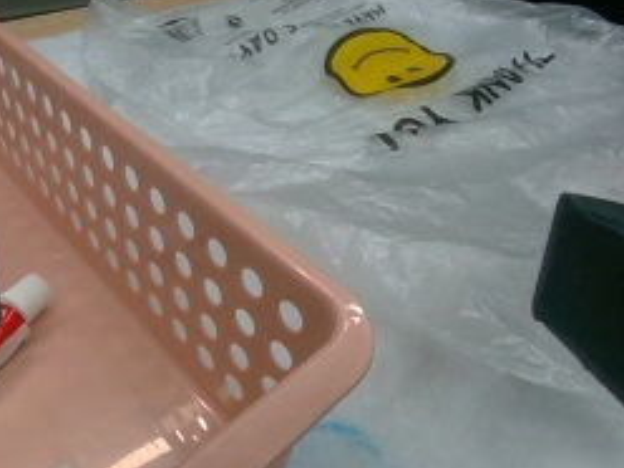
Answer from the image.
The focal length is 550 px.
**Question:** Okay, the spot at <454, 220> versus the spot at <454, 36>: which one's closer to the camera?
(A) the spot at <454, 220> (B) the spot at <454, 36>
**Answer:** (A) the spot at <454, 220>

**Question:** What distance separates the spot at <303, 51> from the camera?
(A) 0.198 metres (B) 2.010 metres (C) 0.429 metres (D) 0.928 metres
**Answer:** (C) 0.429 metres

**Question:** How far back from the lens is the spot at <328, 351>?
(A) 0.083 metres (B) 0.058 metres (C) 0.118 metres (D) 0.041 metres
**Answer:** (C) 0.118 metres

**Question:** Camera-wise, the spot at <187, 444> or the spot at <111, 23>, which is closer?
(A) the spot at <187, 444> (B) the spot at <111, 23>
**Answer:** (A) the spot at <187, 444>

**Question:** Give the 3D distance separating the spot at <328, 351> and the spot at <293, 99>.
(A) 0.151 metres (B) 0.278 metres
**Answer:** (B) 0.278 metres

